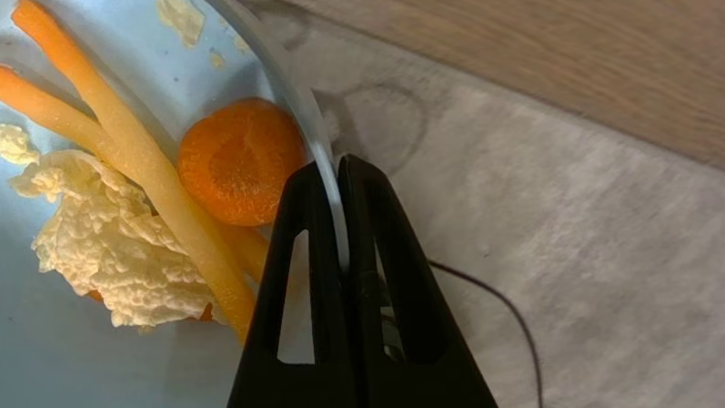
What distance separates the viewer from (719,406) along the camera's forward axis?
1107mm

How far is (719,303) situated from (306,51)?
28.91 inches

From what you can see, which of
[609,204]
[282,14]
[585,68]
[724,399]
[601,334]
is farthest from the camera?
[724,399]

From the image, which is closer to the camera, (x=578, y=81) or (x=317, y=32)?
(x=317, y=32)

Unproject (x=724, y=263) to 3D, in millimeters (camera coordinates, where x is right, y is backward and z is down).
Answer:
(497, -874, 83)

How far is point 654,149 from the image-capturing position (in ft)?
2.42

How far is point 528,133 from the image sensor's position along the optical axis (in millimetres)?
696

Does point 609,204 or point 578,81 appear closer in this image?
point 578,81

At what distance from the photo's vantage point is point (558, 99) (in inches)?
26.65

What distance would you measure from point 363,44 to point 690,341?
737mm

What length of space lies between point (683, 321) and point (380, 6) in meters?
0.69

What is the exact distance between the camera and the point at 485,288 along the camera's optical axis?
0.84 metres

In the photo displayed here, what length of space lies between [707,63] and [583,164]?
0.16m

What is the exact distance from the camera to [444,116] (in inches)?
26.19

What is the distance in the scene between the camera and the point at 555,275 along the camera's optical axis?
84.6 cm

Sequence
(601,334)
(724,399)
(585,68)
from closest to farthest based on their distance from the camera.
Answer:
(585,68) < (601,334) < (724,399)

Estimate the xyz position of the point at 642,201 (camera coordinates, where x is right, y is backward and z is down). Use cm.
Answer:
(34.9, -78.5, -0.3)

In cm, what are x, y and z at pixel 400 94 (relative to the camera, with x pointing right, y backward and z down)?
(3.9, -64.1, -11.8)

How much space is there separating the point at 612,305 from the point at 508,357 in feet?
0.56

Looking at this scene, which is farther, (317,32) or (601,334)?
(601,334)

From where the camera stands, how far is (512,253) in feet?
2.65

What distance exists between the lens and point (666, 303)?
2.989 feet

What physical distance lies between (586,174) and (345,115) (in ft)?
1.02
